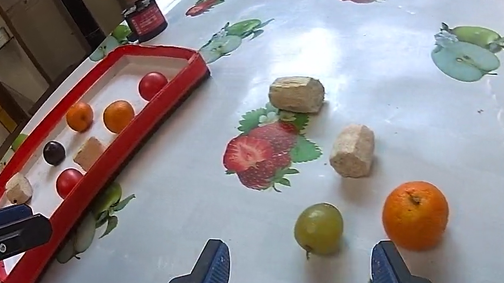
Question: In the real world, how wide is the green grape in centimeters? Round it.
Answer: 3 cm

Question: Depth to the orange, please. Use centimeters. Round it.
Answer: 15 cm

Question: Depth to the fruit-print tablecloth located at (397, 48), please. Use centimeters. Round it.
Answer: 28 cm

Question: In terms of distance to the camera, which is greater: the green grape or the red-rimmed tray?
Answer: the red-rimmed tray

